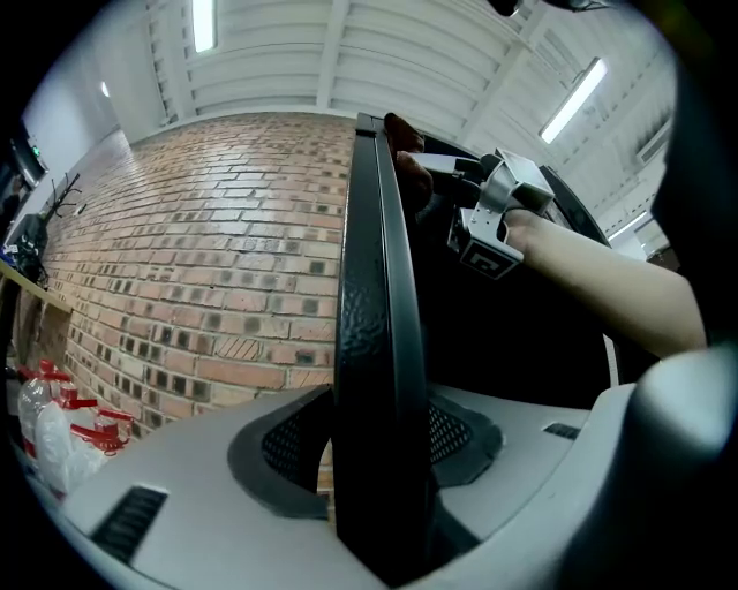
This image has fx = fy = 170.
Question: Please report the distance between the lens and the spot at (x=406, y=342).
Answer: 8.1 cm

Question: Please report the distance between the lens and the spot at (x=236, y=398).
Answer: 30.5 cm

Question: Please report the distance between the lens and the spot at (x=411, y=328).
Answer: 8.4 cm

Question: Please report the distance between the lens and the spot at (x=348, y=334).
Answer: 8.1 cm

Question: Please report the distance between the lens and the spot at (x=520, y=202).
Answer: 13.9 cm

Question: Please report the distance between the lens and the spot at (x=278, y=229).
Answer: 48.5 cm

